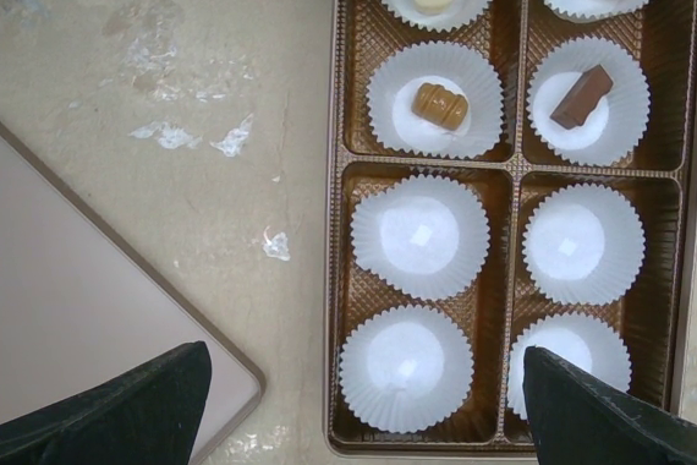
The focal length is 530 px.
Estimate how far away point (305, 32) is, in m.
0.320
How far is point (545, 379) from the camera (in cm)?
12.7
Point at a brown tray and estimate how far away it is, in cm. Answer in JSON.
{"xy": [519, 171], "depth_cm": 28.3}
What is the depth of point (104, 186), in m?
0.320
